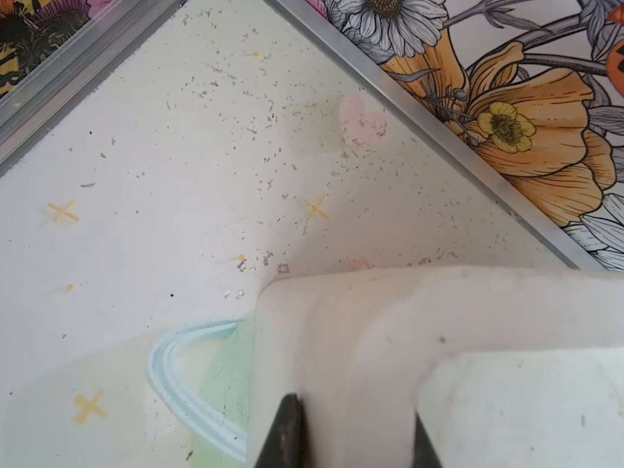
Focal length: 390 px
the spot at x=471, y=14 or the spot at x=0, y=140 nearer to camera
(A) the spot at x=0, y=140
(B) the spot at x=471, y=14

(B)

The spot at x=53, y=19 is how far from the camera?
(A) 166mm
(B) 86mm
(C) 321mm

(C)

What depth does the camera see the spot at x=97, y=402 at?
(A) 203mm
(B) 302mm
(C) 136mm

(B)

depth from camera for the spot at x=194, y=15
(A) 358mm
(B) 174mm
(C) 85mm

(A)

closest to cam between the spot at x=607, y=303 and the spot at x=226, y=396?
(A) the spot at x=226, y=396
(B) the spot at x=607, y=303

(B)

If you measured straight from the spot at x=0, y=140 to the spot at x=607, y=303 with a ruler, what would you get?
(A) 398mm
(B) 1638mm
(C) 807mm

(A)

